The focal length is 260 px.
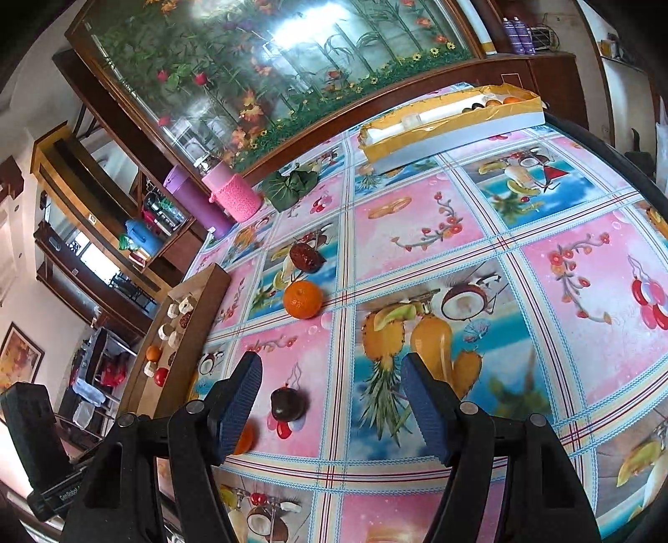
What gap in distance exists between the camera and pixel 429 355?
6.03 inches

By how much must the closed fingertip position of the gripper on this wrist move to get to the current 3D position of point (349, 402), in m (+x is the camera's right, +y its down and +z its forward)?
(0.012, 0.042, 0.033)

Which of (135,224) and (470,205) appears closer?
(470,205)

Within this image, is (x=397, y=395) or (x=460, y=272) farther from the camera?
(x=460, y=272)

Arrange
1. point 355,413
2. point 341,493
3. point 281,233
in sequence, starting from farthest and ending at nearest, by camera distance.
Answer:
point 281,233 > point 355,413 > point 341,493

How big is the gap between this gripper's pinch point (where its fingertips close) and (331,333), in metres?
0.08

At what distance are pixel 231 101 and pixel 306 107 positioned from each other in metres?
0.42

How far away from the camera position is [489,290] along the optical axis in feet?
0.51

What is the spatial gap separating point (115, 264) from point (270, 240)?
247.5 centimetres

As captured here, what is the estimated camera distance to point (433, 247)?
20.7 centimetres

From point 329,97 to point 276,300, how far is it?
50.47 inches

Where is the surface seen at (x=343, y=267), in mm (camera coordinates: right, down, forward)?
(14, -21, 257)

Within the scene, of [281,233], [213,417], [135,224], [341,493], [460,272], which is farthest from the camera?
[135,224]

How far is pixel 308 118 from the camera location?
1158 mm

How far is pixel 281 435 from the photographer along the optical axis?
172 mm

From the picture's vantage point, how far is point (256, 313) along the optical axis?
29.4cm

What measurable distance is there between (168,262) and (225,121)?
4.714 feet

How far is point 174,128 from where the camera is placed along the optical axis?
3.766 ft

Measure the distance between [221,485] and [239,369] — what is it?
0.16 metres

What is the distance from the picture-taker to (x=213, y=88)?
988mm

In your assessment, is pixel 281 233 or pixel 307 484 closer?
pixel 307 484

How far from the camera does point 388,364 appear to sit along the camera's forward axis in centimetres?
16.6

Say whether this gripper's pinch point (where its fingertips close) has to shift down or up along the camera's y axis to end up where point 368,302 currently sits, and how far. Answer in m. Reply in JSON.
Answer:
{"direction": "up", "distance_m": 0.025}

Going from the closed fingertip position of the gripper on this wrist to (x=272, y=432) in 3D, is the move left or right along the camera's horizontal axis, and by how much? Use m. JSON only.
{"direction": "left", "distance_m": 0.047}

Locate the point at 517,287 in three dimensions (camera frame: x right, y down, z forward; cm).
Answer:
(12.8, 0.0, 14.1)

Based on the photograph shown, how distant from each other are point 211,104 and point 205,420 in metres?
1.60

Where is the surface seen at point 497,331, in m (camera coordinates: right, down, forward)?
(0.105, 0.027, 0.134)
